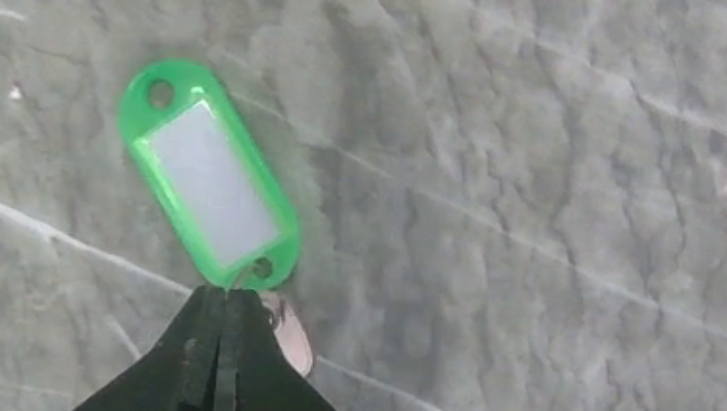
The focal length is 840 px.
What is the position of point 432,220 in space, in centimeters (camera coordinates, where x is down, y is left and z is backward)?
(0.3, -1.3, -16.6)

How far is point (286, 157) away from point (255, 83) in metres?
0.016

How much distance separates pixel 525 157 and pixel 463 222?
0.017 meters

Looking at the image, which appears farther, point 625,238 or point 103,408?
point 625,238

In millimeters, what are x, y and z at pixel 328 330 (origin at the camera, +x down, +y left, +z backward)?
(25, 8, -171)

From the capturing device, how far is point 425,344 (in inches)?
6.73

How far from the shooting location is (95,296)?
0.556ft

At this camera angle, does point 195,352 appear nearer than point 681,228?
Yes

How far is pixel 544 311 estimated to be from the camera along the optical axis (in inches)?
6.67

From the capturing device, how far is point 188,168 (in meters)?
0.160

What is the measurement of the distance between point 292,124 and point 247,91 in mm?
11

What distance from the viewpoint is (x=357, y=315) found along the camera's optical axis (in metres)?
0.170

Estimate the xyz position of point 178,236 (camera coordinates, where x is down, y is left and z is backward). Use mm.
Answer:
(6, 37, -164)

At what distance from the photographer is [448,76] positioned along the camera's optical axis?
0.162m

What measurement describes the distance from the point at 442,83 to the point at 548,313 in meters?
0.050

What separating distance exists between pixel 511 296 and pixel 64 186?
0.303 ft

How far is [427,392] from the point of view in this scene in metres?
0.173

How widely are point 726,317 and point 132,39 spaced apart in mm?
127

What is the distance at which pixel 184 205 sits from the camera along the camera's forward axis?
16.1 centimetres

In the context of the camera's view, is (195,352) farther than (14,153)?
No

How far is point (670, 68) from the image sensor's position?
16.1 cm
